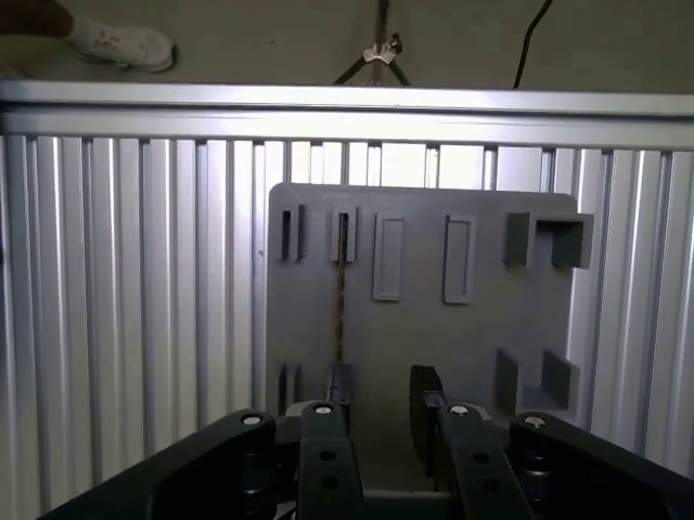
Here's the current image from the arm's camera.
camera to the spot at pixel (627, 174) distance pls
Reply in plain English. I'd say 28.9 centimetres.
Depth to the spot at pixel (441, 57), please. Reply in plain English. Looks like 101.5 centimetres.
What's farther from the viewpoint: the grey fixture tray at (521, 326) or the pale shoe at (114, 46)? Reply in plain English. the pale shoe
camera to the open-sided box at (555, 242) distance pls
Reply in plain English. Its depth is about 28.2 centimetres.
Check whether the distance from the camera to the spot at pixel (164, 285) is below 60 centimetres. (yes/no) Yes
